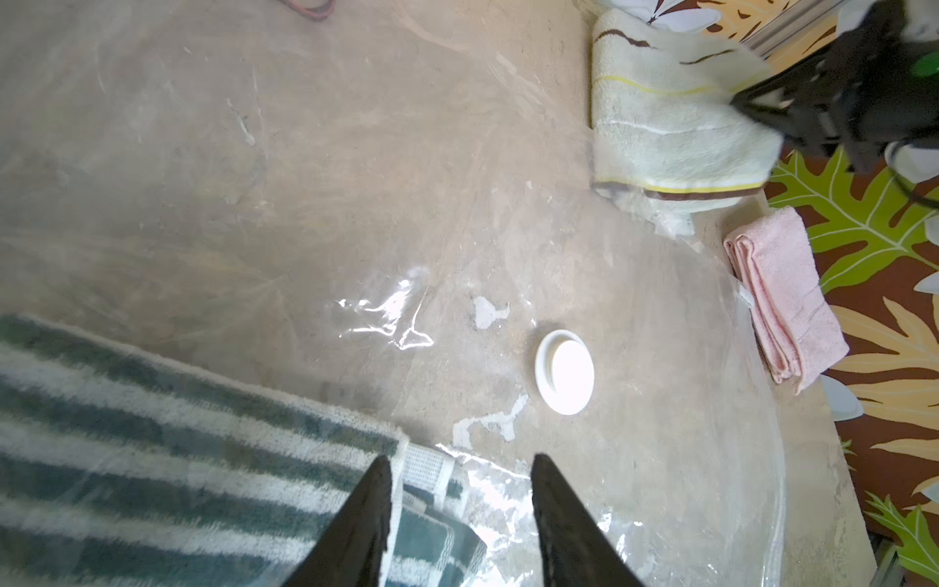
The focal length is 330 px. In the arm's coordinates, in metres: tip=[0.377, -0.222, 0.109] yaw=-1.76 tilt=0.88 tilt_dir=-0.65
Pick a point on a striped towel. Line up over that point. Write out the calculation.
Striped towel: pixel (152, 432)
Going straight down, the gripper lands at: (394, 442)
Error right in the image ≈ -0.088 m
Error up in the image ≈ 0.010 m
Image right, in the arm's axes = (cos(yaw), sin(yaw)) = (cos(-1.76), sin(-1.76)) = (-0.188, -0.982)
Image up, in the arm's axes = (-sin(yaw), cos(yaw)) = (0.982, -0.188)
Move = error right × image right + error up × image up = -0.088 × (-0.188, -0.982) + 0.010 × (0.982, -0.188) = (0.026, 0.085) m
New position = tip + move = (0.377, -0.222) + (0.026, 0.085) = (0.403, -0.137) m
Length of the move = √(0.026² + 0.085²) = 0.089 m
Lined up before moving (within 0.02 m)? 0.089 ≥ 0.02, so no
